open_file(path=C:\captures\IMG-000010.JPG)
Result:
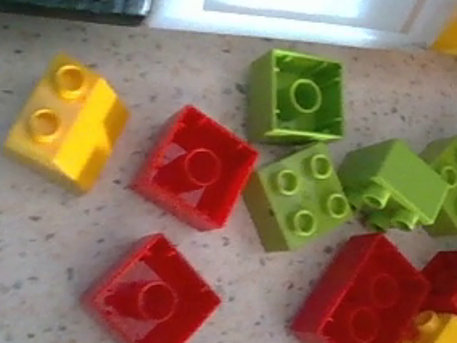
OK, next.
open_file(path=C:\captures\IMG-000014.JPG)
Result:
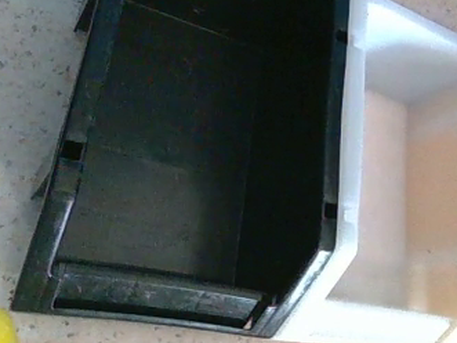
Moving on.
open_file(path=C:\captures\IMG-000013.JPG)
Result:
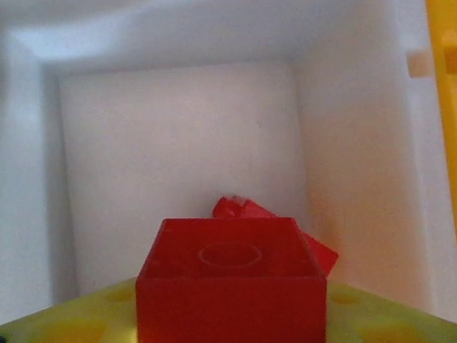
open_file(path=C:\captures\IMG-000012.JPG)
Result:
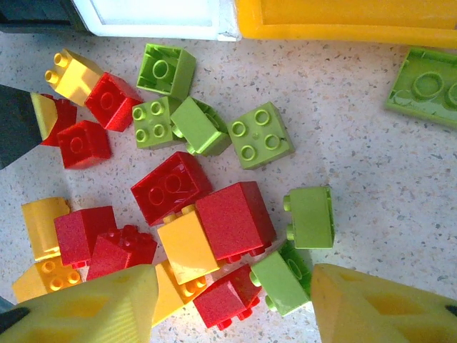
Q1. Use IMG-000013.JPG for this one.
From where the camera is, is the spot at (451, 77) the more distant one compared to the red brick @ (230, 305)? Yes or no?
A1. yes

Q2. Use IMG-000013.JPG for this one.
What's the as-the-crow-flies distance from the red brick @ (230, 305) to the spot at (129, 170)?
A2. 10.5 cm

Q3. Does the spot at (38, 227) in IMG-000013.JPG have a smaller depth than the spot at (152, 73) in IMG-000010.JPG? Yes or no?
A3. yes

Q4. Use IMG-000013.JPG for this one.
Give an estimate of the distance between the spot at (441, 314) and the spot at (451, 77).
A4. 5.8 cm

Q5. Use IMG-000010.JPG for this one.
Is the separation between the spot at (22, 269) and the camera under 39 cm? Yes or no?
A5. yes

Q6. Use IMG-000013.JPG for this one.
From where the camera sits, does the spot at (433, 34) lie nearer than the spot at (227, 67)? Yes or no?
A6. yes

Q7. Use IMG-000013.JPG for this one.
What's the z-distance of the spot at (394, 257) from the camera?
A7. 11.1 cm

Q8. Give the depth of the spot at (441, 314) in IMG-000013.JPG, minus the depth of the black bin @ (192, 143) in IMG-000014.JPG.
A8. -20.2 cm

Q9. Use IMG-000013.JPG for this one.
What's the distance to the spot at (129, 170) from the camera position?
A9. 16.3 cm

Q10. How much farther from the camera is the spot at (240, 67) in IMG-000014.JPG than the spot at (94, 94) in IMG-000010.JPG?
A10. 12.8 cm

